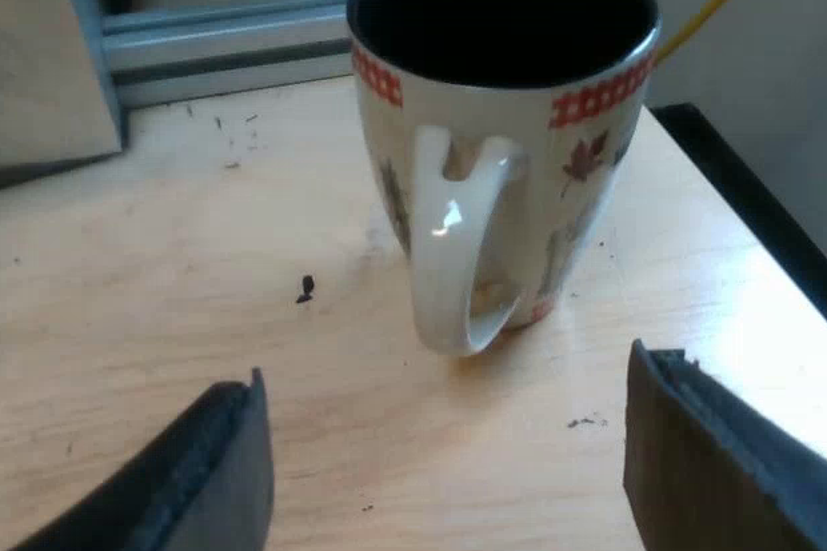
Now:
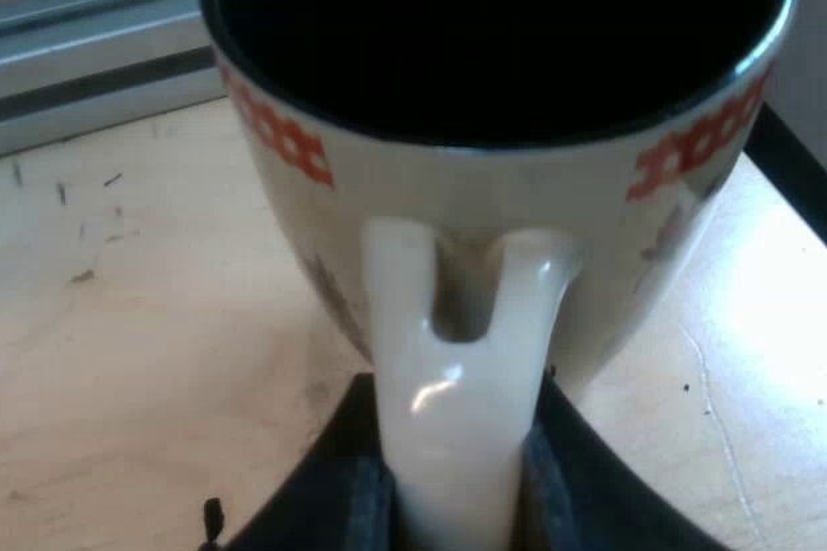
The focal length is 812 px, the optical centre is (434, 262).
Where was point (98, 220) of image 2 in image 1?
[240, 139]
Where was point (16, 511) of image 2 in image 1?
[190, 274]
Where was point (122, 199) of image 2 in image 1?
[257, 128]
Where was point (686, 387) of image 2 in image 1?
[601, 244]
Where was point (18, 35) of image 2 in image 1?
[202, 23]
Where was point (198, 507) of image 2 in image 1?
[298, 279]
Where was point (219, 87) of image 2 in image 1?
[322, 70]
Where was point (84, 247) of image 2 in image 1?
[231, 152]
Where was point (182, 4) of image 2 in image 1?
[306, 14]
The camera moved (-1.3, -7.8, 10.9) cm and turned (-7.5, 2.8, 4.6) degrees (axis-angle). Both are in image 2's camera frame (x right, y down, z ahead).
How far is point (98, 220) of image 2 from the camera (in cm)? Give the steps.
Match in image 1: (240, 139)
Lens distortion: small
With the camera's turn undone = (240, 139) rotated by (7.5, -2.8, -4.6) degrees = (177, 44)
Parallax in y = 44 − 220 = -176 px
Pixels from centre = 44 − 262 = -218 px
Depth = (focal length × move down − pixels from centre × move ahead) / parallax = (812 × (-7.8) − (-218) × 10.9) / (-176) = (-6333.6 − (-2376.2)) / (-176) = -3957.4 / (-176) = 22.5 cm
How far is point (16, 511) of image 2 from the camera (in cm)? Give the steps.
Match in image 1: (190, 274)
Lens distortion: small
With the camera's turn undone = (190, 274) rotated by (7.5, -2.8, -4.6) degrees = (142, 188)
Parallax in y = 188 − 511 = -323 px
Pixels from centre = 188 − 262 = -74 px
Depth = (focal length × move down − pixels from centre × move ahead) / parallax = (812 × (-7.8) − (-74) × 10.9) / (-323) = (-6333.6 − (-806.6)) / (-323) = -5527 / (-323) = 17.1 cm
